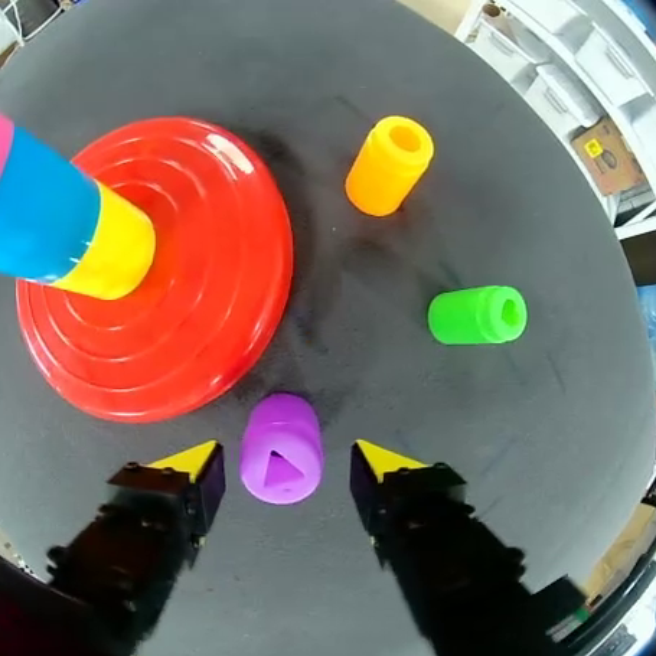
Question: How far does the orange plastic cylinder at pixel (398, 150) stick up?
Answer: 2 in

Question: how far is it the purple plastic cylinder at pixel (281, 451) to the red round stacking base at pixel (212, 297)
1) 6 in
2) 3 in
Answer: 2)

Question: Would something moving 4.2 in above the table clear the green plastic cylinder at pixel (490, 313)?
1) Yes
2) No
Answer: 1)

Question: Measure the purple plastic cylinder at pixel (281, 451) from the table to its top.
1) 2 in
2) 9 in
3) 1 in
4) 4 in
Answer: 1)

